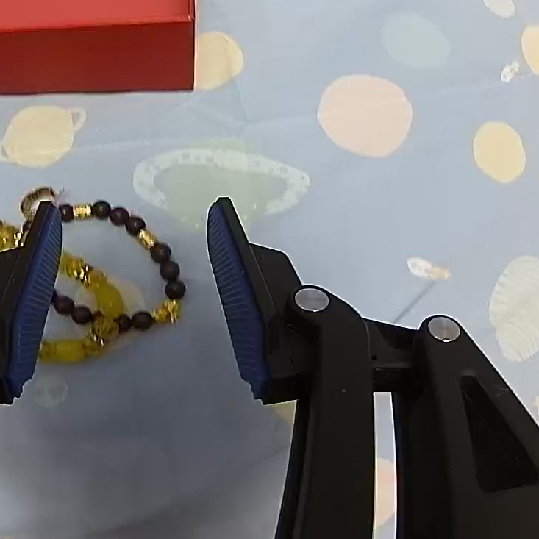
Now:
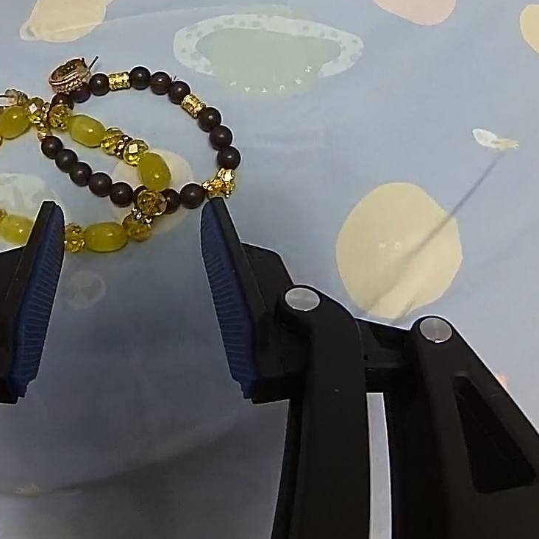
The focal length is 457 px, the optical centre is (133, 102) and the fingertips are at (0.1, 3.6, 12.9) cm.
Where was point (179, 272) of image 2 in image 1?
[133, 381]
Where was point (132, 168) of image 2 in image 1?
[91, 293]
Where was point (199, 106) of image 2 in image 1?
[152, 241]
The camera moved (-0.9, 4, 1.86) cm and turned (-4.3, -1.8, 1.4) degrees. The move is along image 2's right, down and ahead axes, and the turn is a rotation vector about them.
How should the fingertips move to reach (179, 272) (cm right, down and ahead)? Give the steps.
Match in image 1: (133, 381)
Lens distortion: too large to triangulate
Depth ≈ 13.7 cm
Right of the camera ≈ 1.5 cm
Down from the camera ≈ 5.4 cm
Offset = (right, down, depth) - fingertips = (1.5, 5.4, 13.7) - (0.1, 3.6, 12.9) = (1.4, 1.8, 0.8) cm
Would the fingertips close on that exact spot? no
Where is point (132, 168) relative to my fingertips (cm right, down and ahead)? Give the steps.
Match in image 1: (91, 293)
Lens distortion: too large to triangulate
Depth ≈ 15.7 cm
Right of the camera = (x - centre x) * depth / focal length = (132 - 133) * 15.7 / 457 = 0.0 cm
Down from the camera = (y - centre y) * depth / focal length = (168 - 102) * 15.7 / 457 = 2.3 cm
Offset = (right, down, depth) - fingertips = (0.0, 2.3, 15.7) - (0.1, 3.6, 12.9) = (-0.1, -1.3, 2.8) cm
Would the fingertips close on that exact spot? no
